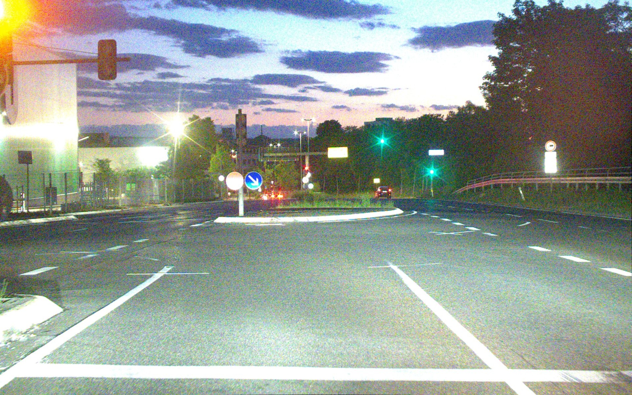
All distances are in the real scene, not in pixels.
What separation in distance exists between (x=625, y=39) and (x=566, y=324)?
55242 millimetres

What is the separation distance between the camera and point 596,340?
10478 mm

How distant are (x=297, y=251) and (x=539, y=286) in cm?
817

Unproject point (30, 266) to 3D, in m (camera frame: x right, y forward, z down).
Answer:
(-4.84, 19.28, 1.24)

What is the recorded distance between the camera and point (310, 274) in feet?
57.1

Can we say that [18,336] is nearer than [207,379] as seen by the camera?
No

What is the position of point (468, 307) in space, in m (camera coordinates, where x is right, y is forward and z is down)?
(1.80, 13.09, 1.32)

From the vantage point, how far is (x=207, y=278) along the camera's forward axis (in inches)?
649

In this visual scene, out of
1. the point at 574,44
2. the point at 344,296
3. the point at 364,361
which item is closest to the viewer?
the point at 364,361

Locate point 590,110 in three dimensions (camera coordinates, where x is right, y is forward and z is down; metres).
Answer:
(17.65, 71.88, -5.29)

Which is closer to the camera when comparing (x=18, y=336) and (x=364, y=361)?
(x=364, y=361)

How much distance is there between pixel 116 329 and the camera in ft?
35.6

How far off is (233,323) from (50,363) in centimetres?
289

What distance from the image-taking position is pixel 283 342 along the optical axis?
33.3 ft

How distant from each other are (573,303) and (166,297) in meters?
4.95

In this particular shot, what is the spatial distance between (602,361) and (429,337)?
1.81m

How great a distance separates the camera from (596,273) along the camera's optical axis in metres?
17.9

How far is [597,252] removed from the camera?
2291cm

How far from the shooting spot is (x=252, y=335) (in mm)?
10592

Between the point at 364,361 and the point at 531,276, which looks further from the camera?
the point at 531,276

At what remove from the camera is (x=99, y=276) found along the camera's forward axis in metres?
16.9

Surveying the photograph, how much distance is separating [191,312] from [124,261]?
25.8 ft

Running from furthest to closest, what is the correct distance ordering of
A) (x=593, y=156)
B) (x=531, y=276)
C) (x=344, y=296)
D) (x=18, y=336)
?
(x=593, y=156)
(x=531, y=276)
(x=344, y=296)
(x=18, y=336)
